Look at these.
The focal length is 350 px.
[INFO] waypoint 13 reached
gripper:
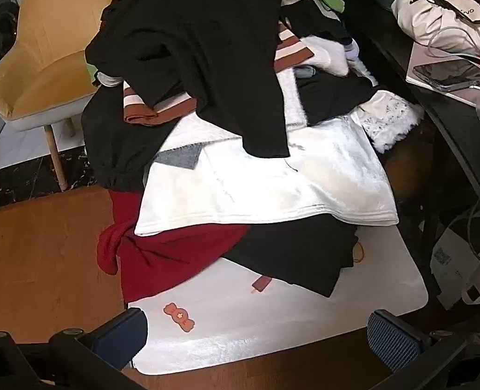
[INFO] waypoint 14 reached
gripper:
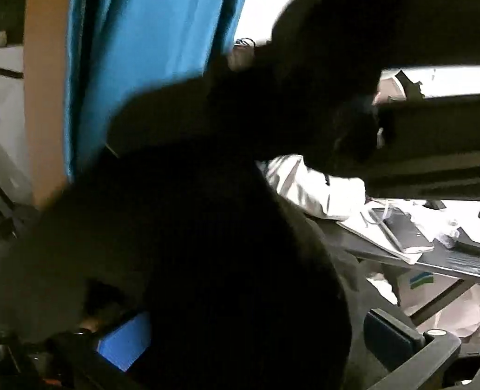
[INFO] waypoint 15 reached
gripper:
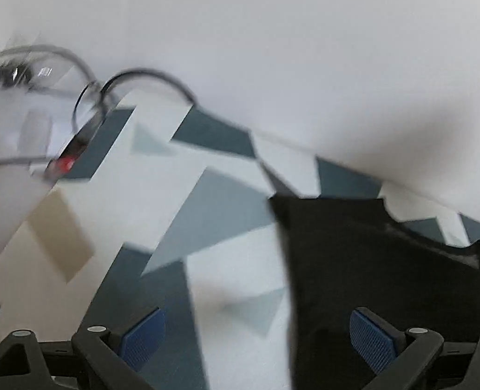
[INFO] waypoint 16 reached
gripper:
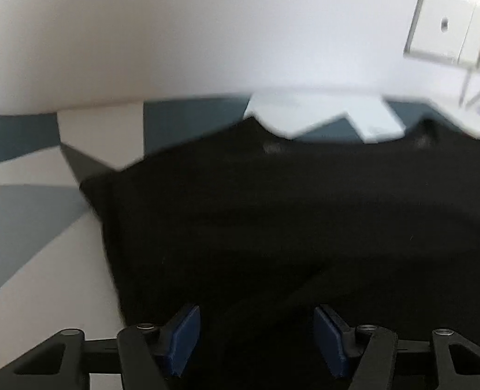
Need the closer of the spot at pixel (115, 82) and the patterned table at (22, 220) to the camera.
the patterned table at (22, 220)
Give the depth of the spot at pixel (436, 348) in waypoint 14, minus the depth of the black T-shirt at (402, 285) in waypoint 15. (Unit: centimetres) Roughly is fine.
-24 cm
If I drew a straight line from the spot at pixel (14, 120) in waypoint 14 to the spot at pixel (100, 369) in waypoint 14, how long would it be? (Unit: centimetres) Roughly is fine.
174 cm
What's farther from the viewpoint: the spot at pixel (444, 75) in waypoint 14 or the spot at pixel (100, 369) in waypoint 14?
the spot at pixel (444, 75) in waypoint 14
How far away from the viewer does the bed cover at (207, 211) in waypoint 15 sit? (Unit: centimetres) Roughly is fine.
34 cm
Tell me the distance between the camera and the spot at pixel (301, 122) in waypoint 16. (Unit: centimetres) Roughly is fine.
32 cm
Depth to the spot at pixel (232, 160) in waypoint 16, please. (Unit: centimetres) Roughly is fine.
24 cm
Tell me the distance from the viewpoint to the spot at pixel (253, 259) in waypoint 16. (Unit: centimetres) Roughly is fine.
18 cm
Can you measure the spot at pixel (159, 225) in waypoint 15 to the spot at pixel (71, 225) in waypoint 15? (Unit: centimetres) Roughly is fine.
8 cm
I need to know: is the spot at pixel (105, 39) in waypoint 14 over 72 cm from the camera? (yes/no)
no
